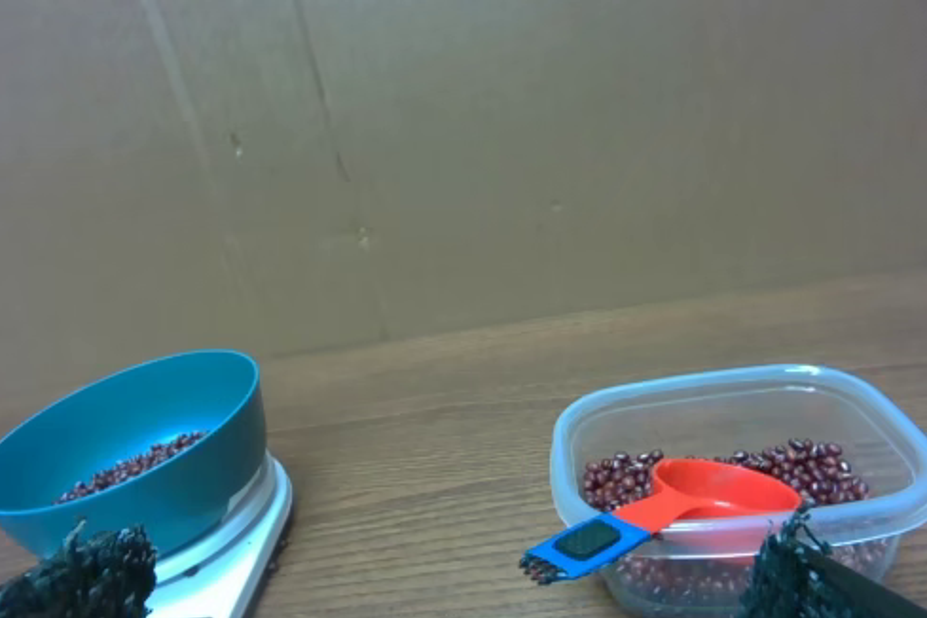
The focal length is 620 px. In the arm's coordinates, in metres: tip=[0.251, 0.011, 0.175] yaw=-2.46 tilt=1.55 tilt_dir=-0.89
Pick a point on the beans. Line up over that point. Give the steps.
Beans: pixel (624, 472)
Where the gripper would land: below the picture
Error right in the picture ≈ 0.061 m
Error up in the picture ≈ 0.196 m
Picture right, in the arm's axes = (cos(yaw), sin(yaw)) = (cos(-2.46), sin(-2.46)) = (-0.777, -0.630)
Picture up, in the arm's axes = (-sin(yaw), cos(yaw)) = (0.630, -0.777)
Move = error right × picture right + error up × picture up = 0.061 × (-0.777, -0.630) + 0.196 × (0.630, -0.777) = (0.076, -0.191) m
Target = tip + move = (0.251, 0.011) + (0.076, -0.191) = (0.327, -0.180) m
Distance to move = √(0.076² + (-0.191)²) = 0.206 m
Lined up already (within 0.02 m)? 0.206 ≥ 0.02, so no
